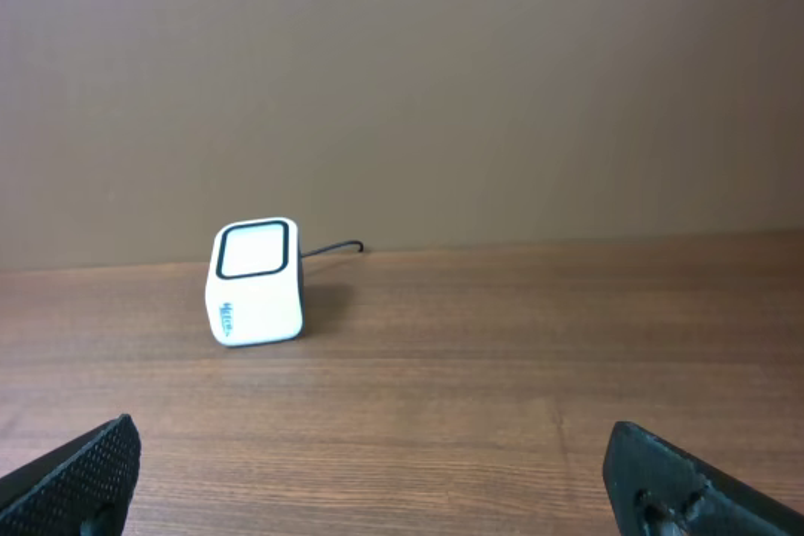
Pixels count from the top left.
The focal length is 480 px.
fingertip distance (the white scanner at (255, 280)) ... 15 in
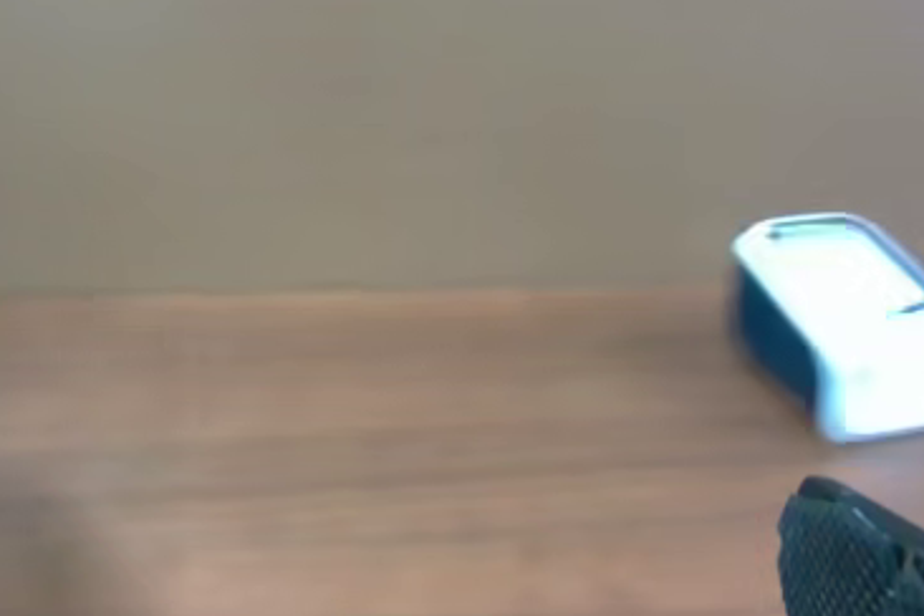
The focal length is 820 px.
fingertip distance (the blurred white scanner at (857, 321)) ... 18 in
